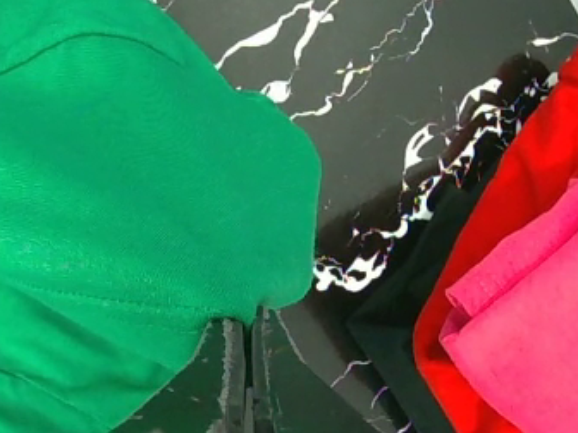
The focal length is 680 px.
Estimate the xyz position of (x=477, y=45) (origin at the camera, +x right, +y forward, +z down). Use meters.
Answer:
(0.104, 0.382, -0.095)

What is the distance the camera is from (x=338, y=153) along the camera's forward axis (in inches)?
13.94

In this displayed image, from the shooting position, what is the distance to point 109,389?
0.991 ft

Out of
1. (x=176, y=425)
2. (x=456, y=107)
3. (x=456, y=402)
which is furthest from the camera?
(x=456, y=107)

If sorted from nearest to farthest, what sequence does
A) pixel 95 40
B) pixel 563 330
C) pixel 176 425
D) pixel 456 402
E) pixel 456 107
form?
1. pixel 176 425
2. pixel 95 40
3. pixel 563 330
4. pixel 456 402
5. pixel 456 107

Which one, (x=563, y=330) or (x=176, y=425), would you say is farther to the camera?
(x=563, y=330)

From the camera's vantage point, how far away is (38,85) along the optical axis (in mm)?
215

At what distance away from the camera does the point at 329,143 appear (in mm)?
352

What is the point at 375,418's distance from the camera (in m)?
0.38

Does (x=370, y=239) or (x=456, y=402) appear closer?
(x=456, y=402)

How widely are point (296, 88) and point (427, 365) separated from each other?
14.9cm

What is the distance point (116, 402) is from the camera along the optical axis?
303 mm

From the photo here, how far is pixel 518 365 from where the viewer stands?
283mm

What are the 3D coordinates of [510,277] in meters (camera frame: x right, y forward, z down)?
(0.094, 0.291, 0.026)

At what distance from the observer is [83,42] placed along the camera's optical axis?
0.23 meters

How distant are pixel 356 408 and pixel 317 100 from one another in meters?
0.17

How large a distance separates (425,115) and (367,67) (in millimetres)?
44

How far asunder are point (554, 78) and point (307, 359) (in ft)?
0.72

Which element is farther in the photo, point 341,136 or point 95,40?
point 341,136

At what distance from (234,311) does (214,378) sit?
55 millimetres

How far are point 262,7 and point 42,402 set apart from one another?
0.700ft

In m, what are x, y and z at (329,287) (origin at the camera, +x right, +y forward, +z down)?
(0.021, 0.358, 0.038)

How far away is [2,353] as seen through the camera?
287 millimetres
